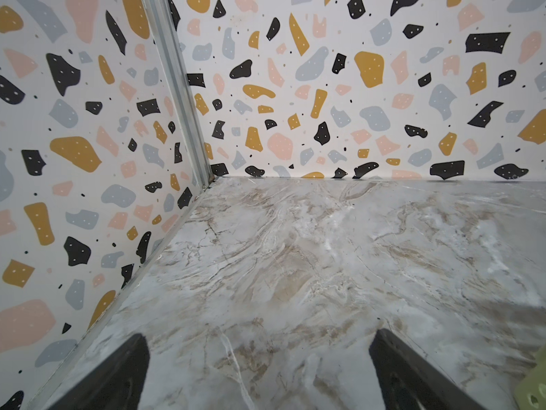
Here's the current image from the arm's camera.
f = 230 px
Prompt: whats closer to the camera the spot at (25,182) or the spot at (310,220)
Response: the spot at (25,182)

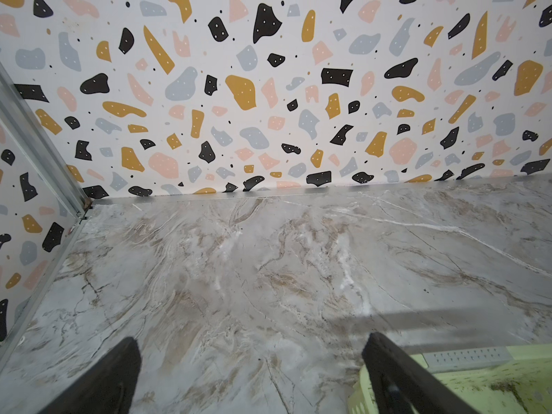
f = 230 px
Prompt: whats closer to the camera the spot at (412,386) or the spot at (384,175)
Response: the spot at (412,386)

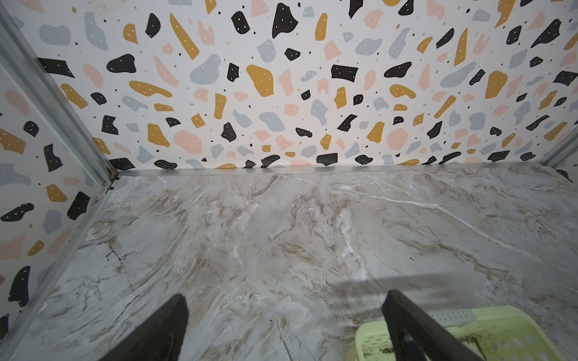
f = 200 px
Prompt: whats closer to the camera the spot at (359,56) or the spot at (205,141)
Response: the spot at (359,56)

